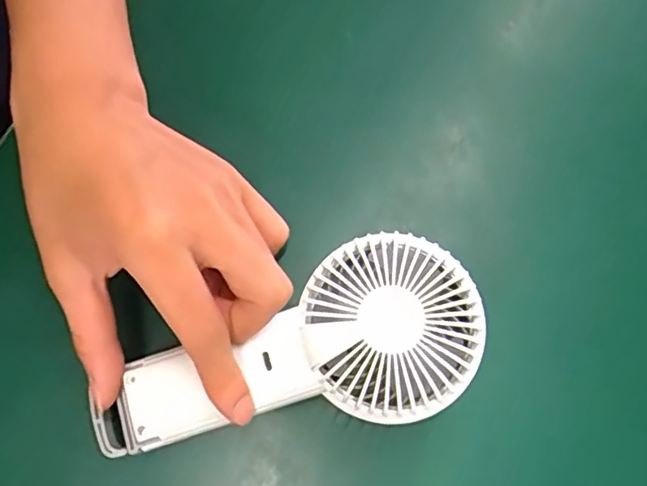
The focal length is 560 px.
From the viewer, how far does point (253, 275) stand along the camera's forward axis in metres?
0.224

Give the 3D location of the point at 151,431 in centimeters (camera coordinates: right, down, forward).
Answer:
(-7.5, 8.3, 24.7)

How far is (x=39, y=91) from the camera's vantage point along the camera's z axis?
0.785 ft

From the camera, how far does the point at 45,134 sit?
23.0cm

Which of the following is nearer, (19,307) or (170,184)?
(170,184)

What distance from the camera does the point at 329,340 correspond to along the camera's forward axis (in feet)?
0.785

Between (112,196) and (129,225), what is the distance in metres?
0.014

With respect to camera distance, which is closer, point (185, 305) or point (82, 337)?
point (185, 305)

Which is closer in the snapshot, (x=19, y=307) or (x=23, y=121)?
(x=23, y=121)

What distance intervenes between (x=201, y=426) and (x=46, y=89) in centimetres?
15.8

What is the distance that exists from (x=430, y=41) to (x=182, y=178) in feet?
0.804

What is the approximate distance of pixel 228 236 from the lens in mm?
225

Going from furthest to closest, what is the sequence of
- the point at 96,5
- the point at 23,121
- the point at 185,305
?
the point at 96,5
the point at 23,121
the point at 185,305

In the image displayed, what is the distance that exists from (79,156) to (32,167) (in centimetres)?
3.0

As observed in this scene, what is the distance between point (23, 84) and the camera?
245 millimetres

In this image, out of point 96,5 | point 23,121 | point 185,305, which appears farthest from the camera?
point 96,5

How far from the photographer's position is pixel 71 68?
0.246 metres

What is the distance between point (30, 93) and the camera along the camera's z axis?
241mm

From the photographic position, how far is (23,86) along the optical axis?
245 millimetres

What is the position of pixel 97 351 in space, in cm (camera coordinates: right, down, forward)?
(-9.8, 4.7, 24.4)

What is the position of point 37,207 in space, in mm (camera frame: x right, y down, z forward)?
(-120, -15, 238)

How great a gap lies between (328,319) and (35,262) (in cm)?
16.2

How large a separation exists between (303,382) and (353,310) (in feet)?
0.126
